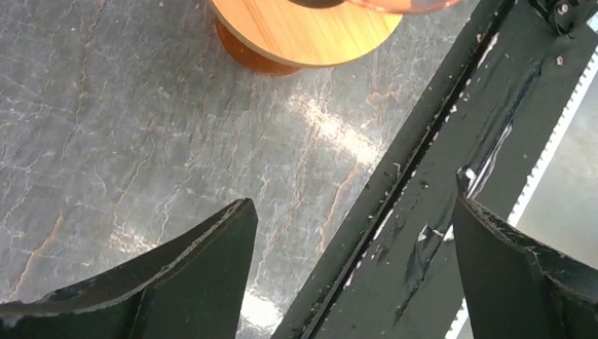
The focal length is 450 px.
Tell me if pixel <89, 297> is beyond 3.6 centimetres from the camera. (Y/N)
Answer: Y
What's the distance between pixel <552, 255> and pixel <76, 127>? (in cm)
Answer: 33.0 centimetres
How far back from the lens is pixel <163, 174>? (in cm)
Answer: 35.3 centimetres
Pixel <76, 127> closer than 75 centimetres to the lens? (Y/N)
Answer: Y
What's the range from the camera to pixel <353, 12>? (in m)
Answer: 0.235 metres
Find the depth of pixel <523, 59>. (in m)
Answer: 0.425 metres
